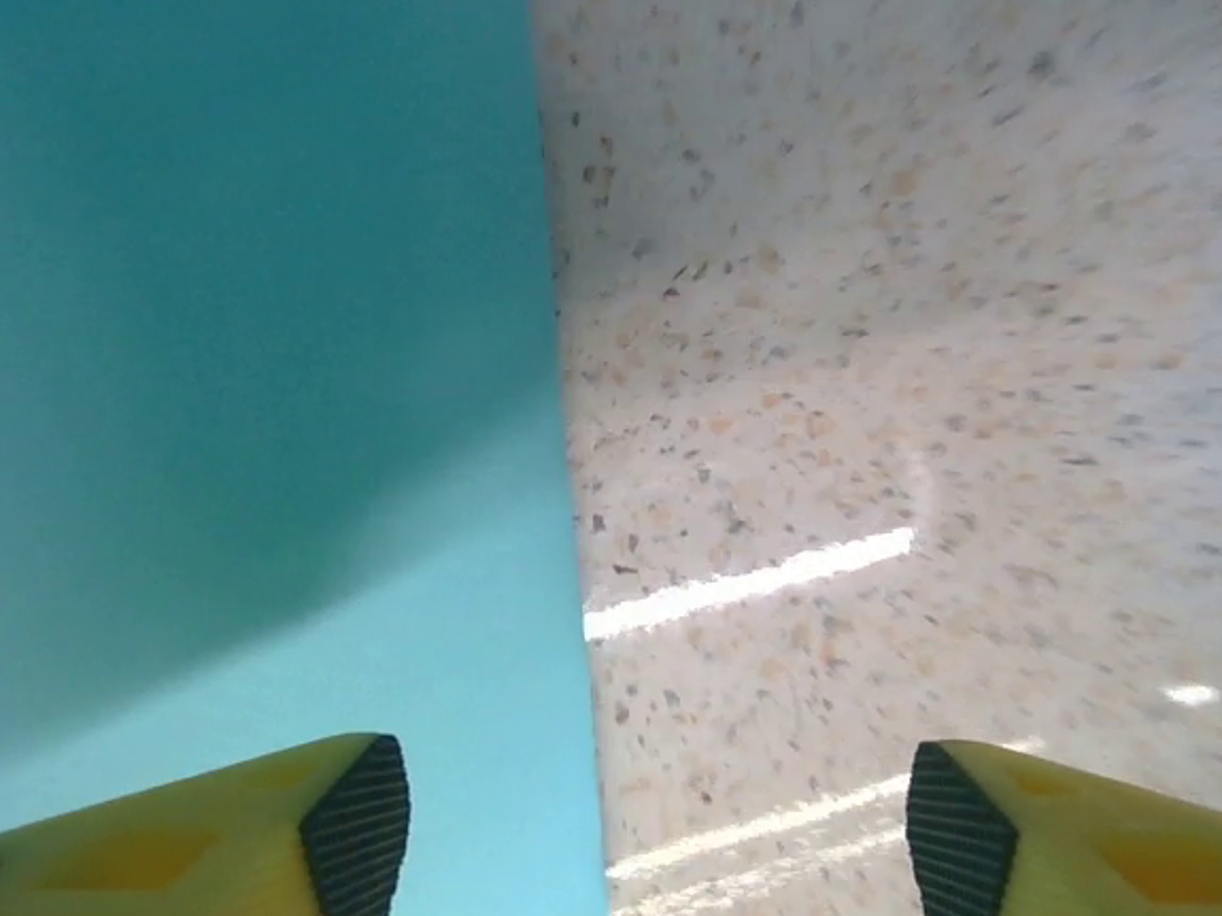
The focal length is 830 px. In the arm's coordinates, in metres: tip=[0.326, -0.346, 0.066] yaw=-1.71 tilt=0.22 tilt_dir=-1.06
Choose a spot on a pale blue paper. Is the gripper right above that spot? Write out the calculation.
Pale blue paper: at (270, 498)
Spot straight below the gripper: (602, 565)
Error right in the image: about -0.053 m
Error up in the image: about 0.016 m
Image right, in the arm's axes = (cos(yaw), sin(yaw)) = (cos(-1.71), sin(-1.71)) = (-0.139, -0.990)
Image up, in the arm's axes = (-sin(yaw), cos(yaw)) = (0.990, -0.139)
Move = error right * image right + error up * image up = -0.053 * (-0.139, -0.990) + 0.016 * (0.990, -0.139) = (0.023, 0.050) m
Goal = tip + move = (0.326, -0.346) + (0.023, 0.050) = (0.349, -0.296) m
Length of the move = sqrt(0.023^2 + 0.050^2) = 0.055 m
Lined up (within 0.02 m)? 0.055 >= 0.02, so no
